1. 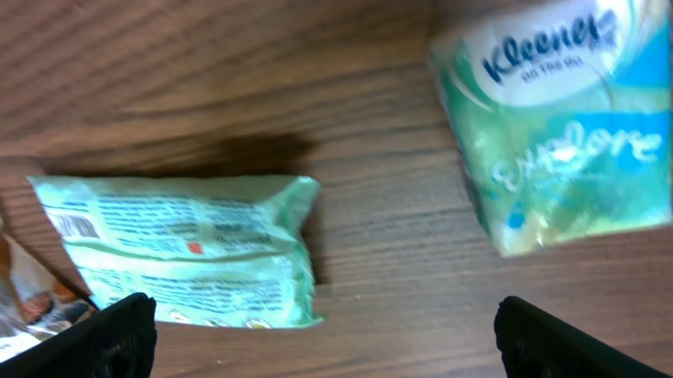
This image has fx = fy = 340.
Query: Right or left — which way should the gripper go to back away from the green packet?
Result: Right
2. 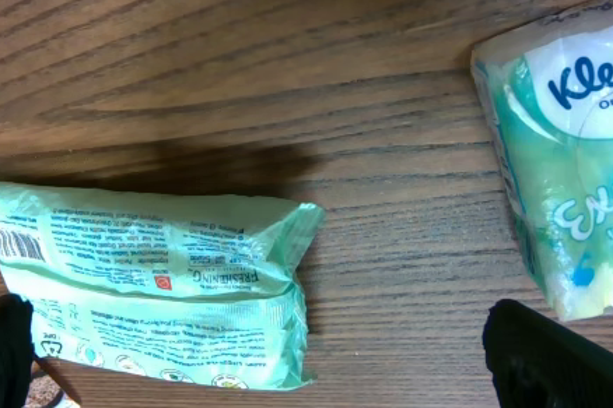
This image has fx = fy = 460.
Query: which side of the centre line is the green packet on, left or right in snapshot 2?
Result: Left
